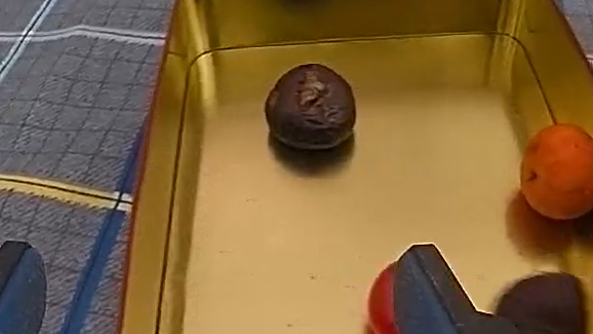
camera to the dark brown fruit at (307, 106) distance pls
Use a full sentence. In this image, the depth of the dark brown fruit at (307, 106) is roughly 0.264 metres.
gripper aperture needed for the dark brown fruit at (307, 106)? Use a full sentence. The estimated width of the dark brown fruit at (307, 106) is 0.039 metres.
